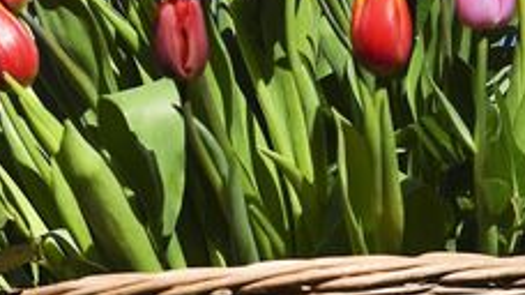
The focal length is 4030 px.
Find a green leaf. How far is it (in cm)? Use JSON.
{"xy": [148, 148], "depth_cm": 207.8}
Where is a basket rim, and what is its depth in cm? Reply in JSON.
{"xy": [321, 273], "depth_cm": 202.6}
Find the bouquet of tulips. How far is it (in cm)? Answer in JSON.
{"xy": [302, 81], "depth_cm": 212.7}
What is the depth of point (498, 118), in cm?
209.4
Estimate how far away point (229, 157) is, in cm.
207.7
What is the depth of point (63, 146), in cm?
207.3
